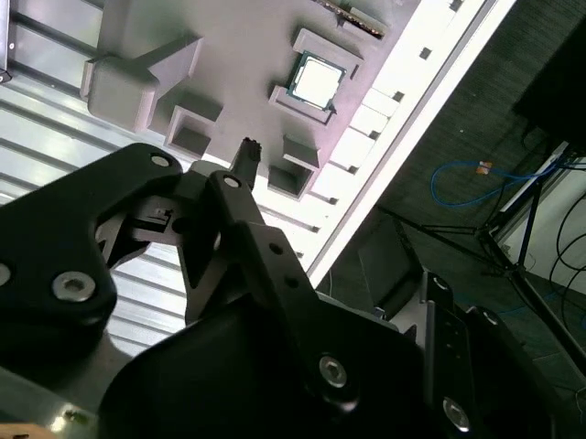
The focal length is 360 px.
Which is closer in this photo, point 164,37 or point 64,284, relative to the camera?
point 64,284

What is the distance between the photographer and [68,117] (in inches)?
13.04

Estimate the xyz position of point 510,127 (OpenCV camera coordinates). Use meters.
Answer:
(0.737, -0.301, 1.211)

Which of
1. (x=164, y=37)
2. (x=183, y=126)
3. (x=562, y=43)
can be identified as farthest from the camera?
(x=562, y=43)

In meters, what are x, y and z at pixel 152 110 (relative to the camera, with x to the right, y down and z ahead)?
(-0.074, -0.057, 0.192)

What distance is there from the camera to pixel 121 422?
52 millimetres

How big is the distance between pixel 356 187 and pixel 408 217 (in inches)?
43.92

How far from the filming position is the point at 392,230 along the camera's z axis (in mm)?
145

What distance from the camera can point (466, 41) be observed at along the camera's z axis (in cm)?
29.6

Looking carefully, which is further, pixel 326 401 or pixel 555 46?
pixel 555 46

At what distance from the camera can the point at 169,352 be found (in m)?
0.06

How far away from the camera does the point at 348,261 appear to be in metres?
1.53

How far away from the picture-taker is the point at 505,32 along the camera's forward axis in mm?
1050

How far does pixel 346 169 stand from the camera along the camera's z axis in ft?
1.20

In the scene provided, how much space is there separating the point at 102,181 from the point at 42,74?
0.995ft

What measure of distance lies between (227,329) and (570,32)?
1.40m

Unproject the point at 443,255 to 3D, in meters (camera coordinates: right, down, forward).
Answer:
(0.631, 0.162, 1.503)

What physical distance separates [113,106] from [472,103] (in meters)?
1.24

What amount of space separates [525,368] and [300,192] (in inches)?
9.49

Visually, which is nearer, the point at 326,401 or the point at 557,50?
the point at 326,401

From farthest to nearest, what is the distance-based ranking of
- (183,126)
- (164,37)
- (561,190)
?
1. (561,190)
2. (183,126)
3. (164,37)

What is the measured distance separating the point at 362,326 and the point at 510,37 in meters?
1.28

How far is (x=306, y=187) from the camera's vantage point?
0.32 m
